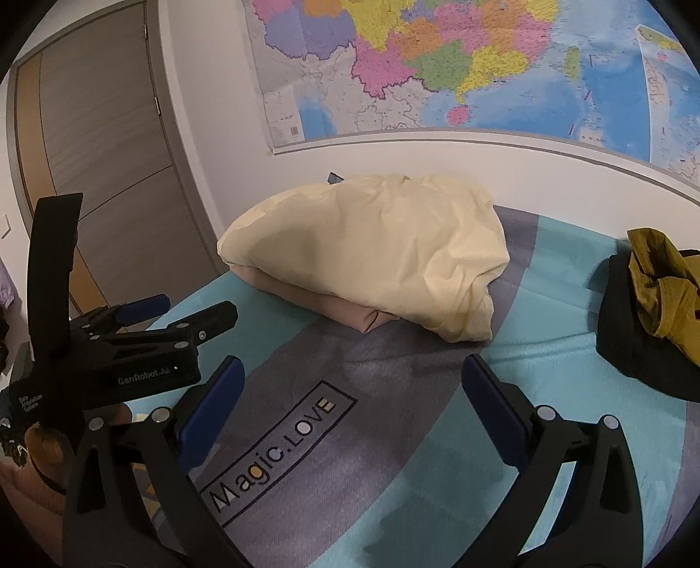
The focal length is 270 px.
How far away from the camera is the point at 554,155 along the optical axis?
237mm

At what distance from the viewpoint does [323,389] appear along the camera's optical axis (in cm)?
20.9

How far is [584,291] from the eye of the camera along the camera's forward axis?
0.221 m

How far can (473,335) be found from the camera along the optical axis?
203 mm

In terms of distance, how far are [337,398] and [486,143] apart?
0.352 m

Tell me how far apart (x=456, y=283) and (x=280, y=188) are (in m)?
0.622

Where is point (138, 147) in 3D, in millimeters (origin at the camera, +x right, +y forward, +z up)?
(-994, 846, 646)

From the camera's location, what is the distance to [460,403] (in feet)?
0.566

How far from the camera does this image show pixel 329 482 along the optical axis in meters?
0.145

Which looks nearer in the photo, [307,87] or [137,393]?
[137,393]

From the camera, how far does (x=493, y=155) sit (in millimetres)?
299

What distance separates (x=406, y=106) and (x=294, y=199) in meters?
0.232

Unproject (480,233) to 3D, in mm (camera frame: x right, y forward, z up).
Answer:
(132, 253, 55)

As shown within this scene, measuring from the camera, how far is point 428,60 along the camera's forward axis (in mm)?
266

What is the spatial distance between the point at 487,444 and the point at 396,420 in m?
0.068

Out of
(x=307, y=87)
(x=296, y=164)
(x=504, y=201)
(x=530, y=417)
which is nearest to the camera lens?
(x=530, y=417)

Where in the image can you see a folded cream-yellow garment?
(372, 258)

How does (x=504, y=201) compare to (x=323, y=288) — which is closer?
(x=323, y=288)

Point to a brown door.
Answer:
[101, 144]
